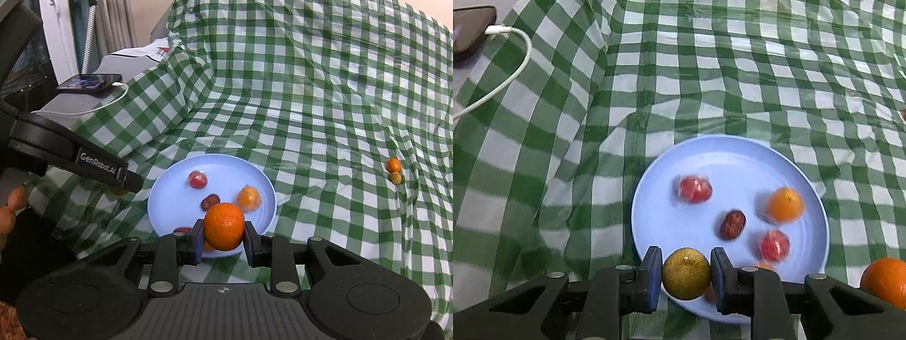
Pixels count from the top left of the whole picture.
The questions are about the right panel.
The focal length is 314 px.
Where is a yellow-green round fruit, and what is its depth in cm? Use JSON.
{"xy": [686, 274], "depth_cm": 12.4}
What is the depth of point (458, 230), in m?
0.164
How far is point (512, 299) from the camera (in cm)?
7.6
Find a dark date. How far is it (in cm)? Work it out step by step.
Pixel: (732, 224)
Edge pixels: (724, 241), (740, 210)
Apparent size = √((740 − 724)² + (241 − 210)²) = 35 px
Actual size ≈ 3.3 cm
Depth = focal length × actual size / apparent size = 314 × 3.3 / 35 = 29.6 cm
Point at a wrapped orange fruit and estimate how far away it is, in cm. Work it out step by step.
Pixel: (784, 204)
Edge pixels: (770, 218), (799, 193)
Apparent size = √((799 − 770)² + (218 − 193)²) = 38 px
Actual size ≈ 3.9 cm
Depth = focal length × actual size / apparent size = 314 × 3.9 / 38 = 32.2 cm
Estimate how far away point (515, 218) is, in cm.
20.0
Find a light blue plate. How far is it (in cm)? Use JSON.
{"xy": [739, 158], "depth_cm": 35.1}
